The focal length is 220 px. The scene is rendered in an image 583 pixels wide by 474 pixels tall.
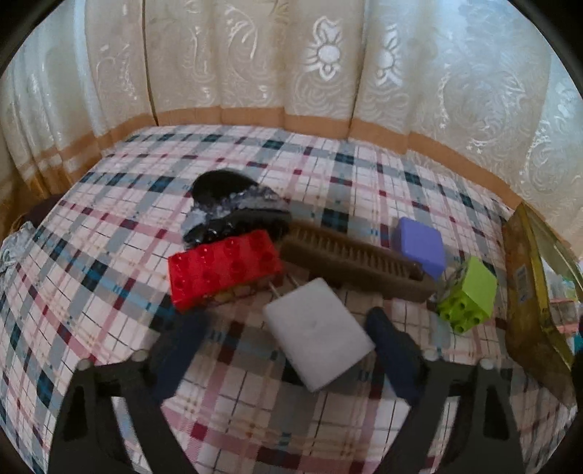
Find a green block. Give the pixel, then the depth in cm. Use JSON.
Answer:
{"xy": [468, 295], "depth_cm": 9.9}

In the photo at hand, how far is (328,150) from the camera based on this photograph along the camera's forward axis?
0.24 meters

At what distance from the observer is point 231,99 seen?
253 millimetres

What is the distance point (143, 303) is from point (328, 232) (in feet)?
0.40

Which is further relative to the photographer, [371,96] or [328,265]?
[371,96]

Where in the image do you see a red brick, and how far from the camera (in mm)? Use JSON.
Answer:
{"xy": [224, 268], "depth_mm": 117}

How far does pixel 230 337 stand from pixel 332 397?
6.4cm

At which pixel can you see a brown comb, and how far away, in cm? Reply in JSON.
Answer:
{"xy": [357, 263], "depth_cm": 11.8}

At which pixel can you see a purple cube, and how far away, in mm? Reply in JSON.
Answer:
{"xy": [421, 246], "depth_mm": 136}

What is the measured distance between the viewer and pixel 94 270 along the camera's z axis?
0.421 ft

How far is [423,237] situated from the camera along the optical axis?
141 millimetres

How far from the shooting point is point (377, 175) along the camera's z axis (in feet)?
0.71

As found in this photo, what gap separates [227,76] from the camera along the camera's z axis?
22.5 cm

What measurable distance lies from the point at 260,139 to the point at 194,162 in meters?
0.09

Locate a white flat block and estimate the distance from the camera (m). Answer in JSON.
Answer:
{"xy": [317, 335], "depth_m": 0.097}

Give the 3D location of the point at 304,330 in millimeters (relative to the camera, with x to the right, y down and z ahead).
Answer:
(9, 37, 98)

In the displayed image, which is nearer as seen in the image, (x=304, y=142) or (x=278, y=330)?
(x=278, y=330)

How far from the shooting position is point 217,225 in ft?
0.41

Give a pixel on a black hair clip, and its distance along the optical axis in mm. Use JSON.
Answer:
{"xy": [233, 208], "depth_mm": 134}

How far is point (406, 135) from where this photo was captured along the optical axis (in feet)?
0.76

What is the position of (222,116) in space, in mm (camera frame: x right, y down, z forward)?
(-92, -195, 276)

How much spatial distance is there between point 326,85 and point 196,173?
18.2 cm

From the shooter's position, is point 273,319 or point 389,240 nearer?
point 273,319
